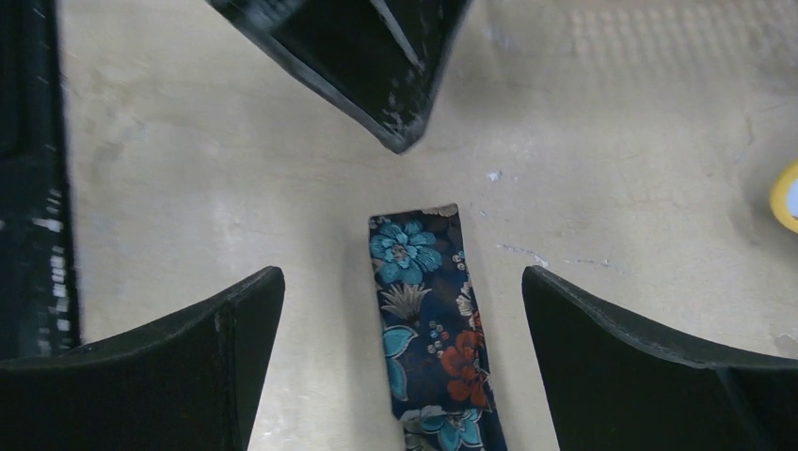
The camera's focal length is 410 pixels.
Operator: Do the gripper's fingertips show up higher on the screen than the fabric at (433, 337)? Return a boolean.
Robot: true
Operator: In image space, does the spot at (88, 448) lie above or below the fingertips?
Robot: below
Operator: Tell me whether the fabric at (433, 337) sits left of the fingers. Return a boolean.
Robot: false
